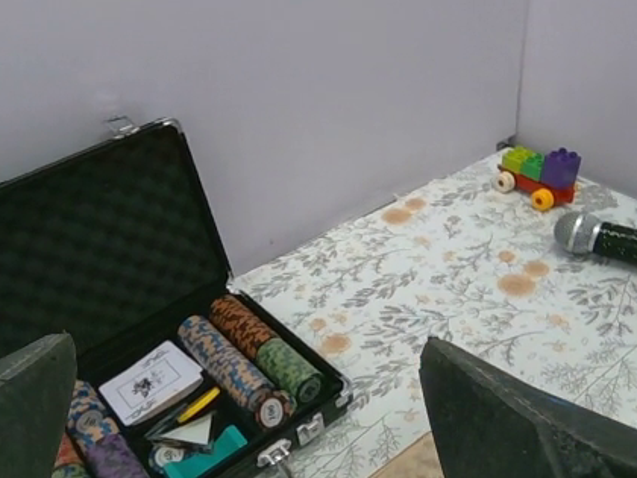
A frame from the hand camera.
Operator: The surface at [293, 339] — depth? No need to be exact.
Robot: 62 centimeters
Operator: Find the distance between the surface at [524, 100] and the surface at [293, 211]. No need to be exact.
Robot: 43 centimeters
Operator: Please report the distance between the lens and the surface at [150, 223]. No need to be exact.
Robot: 63 centimeters
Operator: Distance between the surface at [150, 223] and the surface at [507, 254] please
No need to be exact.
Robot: 43 centimeters
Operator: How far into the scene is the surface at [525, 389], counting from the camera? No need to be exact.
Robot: 11 centimeters
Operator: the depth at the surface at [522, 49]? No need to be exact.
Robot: 94 centimeters
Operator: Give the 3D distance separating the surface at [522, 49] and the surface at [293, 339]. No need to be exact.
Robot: 60 centimeters
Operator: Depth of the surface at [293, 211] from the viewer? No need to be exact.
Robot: 81 centimeters
